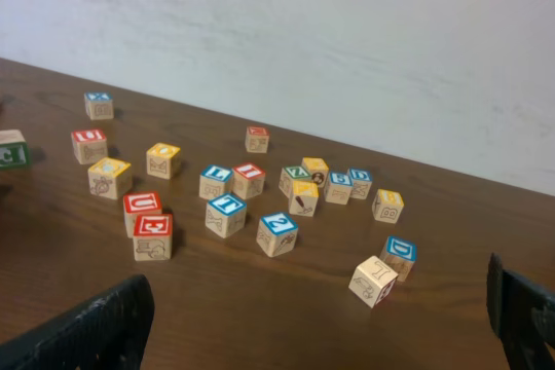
Looking at the pale yellow-faced cube at (163, 159), you'd find the gripper off to the right in this shot.
Increasing the gripper's distance from the blue-lettered cube at (225, 207) requires a lateral move to the right.
